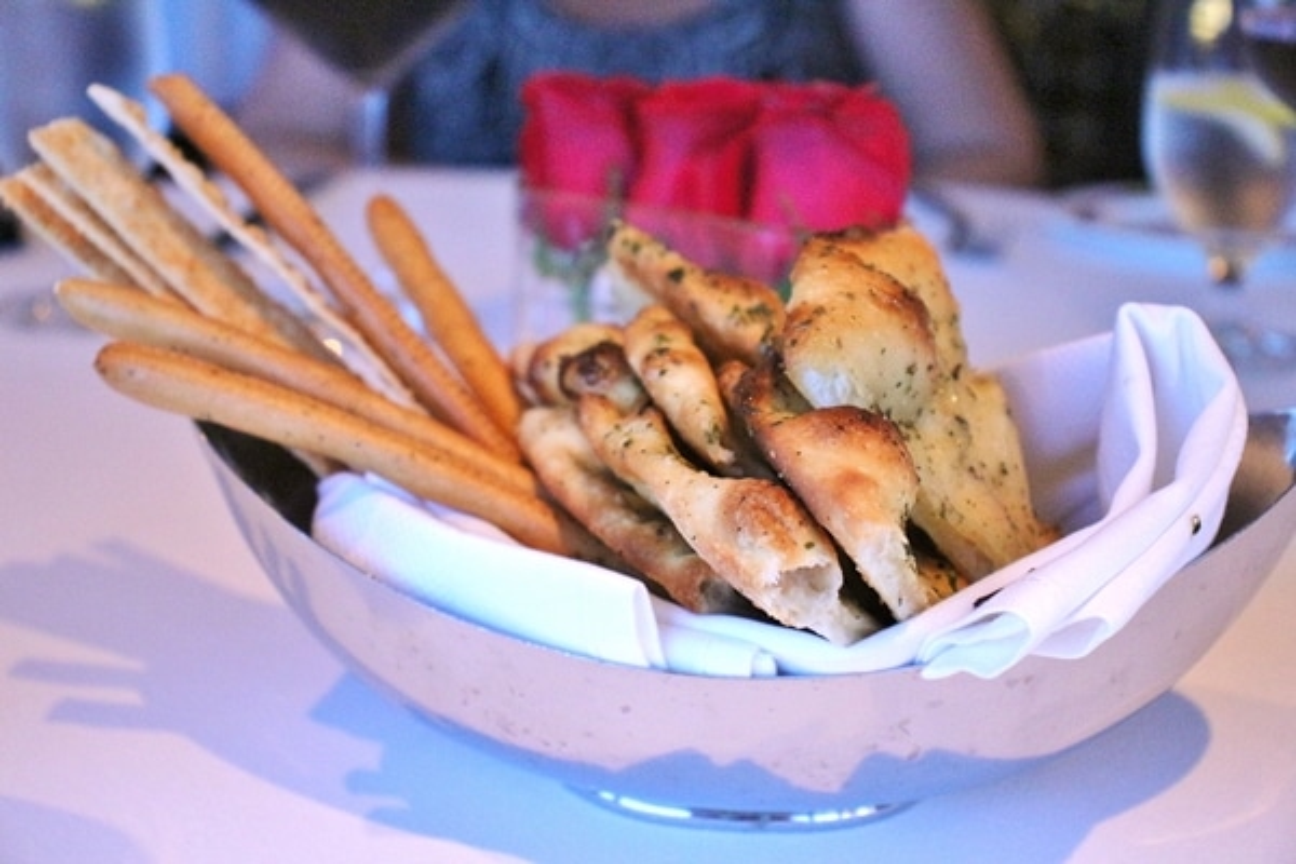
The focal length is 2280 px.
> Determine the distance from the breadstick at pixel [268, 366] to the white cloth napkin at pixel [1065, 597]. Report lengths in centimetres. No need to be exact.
26 cm
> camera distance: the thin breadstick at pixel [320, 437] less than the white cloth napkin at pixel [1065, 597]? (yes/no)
No
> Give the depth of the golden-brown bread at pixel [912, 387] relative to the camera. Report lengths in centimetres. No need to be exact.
64 cm
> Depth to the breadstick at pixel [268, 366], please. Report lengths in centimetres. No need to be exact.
69 cm
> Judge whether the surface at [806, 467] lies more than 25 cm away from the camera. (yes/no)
Yes
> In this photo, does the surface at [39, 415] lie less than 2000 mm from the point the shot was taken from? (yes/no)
Yes
